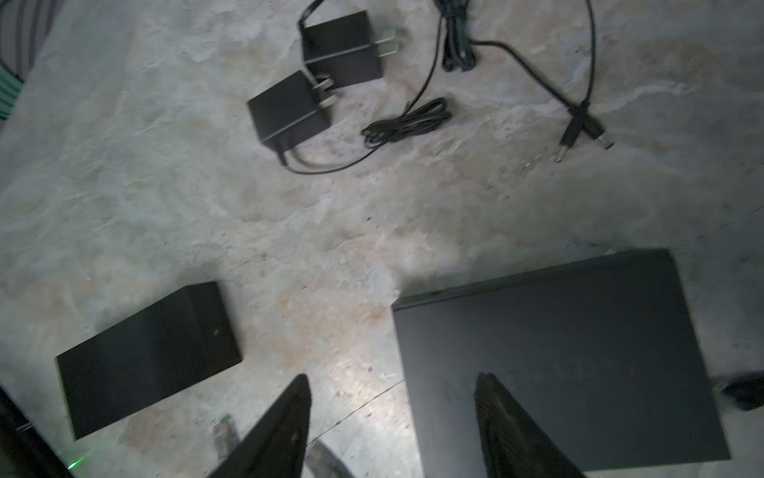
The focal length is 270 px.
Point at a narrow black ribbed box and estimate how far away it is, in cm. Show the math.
Pixel: (171, 345)
Edges: (126, 319), (163, 398)
Size in the image = sqrt((163 - 126)^2 + (398 - 319)^2) = 87 px
Physical size: about 6.6 cm
Distance from the camera = focal length * physical size / size in the image = 270 * 6.6 / 87 = 20.5 cm
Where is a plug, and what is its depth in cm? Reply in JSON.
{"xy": [287, 110], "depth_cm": 19.5}
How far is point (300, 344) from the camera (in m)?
0.21
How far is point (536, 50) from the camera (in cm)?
18.8
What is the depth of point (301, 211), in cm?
21.6
